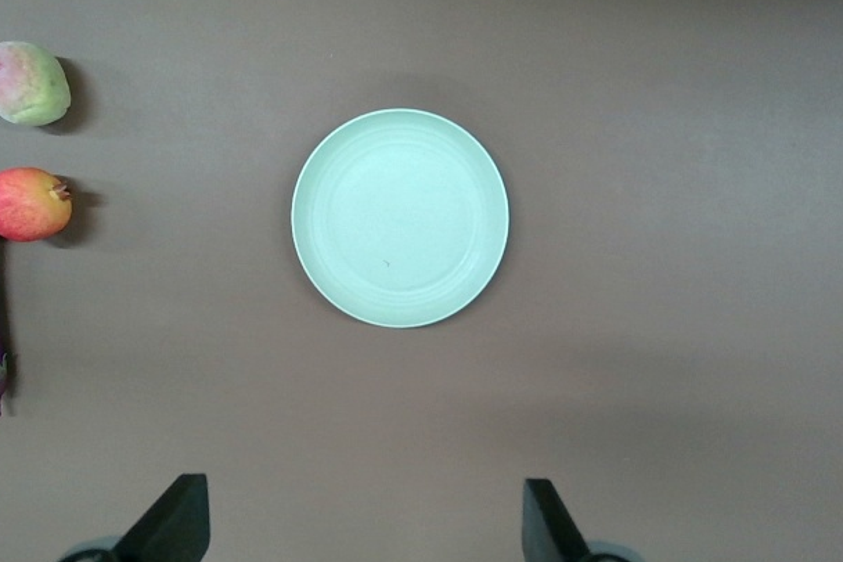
Within 50 millimeters, is the end effector aimed at the green plate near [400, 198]? True or false?

False.

would 320 millimeters of forward travel leave the gripper short of the green plate
True or false?

True.

